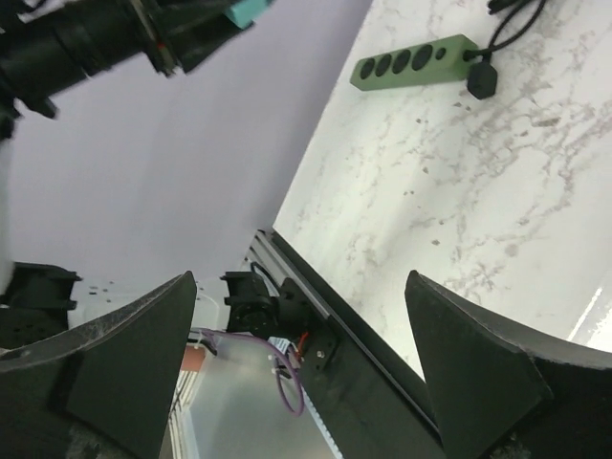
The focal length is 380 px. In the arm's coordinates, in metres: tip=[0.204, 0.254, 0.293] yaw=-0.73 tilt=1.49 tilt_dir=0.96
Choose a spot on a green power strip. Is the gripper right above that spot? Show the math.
Green power strip: pixel (436, 61)
Going straight down, the gripper lands at: (591, 367)
Offset right in the image ~ -0.021 m
Offset up in the image ~ 0.377 m
Image right, in the arm's axes = (cos(yaw), sin(yaw)) = (cos(-0.73), sin(-0.73)) = (0.745, -0.667)
Image up, in the arm's axes = (-sin(yaw), cos(yaw)) = (0.667, 0.745)
Move = offset right * image right + offset up * image up = -0.021 * (0.745, -0.667) + 0.377 * (0.667, 0.745) = (0.236, 0.295) m
New position = tip + move = (0.204, 0.254) + (0.236, 0.295) = (0.440, 0.549) m
Length of the move = sqrt(0.236**2 + 0.295**2) = 0.378 m
Lined up (within 0.02 m)? 0.378 >= 0.02, so no
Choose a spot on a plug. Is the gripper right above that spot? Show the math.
Plug: pixel (483, 74)
Going straight down, the gripper lands at: (591, 367)
Offset right in the image ~ 0.021 m (as if seen from straight overhead; perspective puts the point's pixel left of the landing spot)
Offset up in the image ~ 0.311 m
Image right, in the arm's axes = (cos(yaw), sin(yaw)) = (cos(-0.73), sin(-0.73)) = (0.745, -0.667)
Image up, in the arm's axes = (-sin(yaw), cos(yaw)) = (0.667, 0.745)
Move = offset right * image right + offset up * image up = 0.021 * (0.745, -0.667) + 0.311 * (0.667, 0.745) = (0.223, 0.218) m
New position = tip + move = (0.204, 0.254) + (0.223, 0.218) = (0.427, 0.472) m
Length of the move = sqrt(0.223**2 + 0.218**2) = 0.312 m
Lined up (within 0.02 m)? 0.312 >= 0.02, so no
